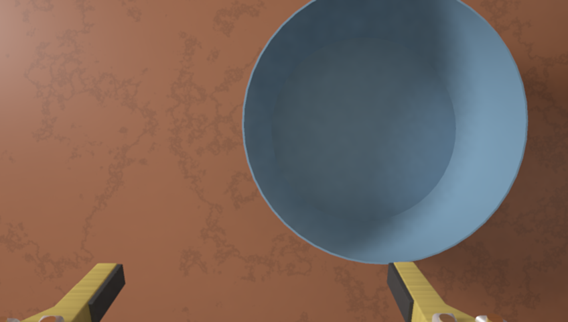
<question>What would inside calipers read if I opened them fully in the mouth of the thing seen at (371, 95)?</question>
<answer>About 164 mm.</answer>
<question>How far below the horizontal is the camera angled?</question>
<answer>About 88 degrees.</answer>
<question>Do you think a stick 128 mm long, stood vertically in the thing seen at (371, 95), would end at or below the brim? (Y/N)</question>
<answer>N.</answer>
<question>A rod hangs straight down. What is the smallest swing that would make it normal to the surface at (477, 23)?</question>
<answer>About 89 degrees.</answer>
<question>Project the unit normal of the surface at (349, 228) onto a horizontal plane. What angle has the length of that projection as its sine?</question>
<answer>About 69 degrees.</answer>
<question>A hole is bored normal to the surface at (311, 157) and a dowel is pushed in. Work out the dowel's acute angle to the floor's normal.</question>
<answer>About 0 degrees.</answer>
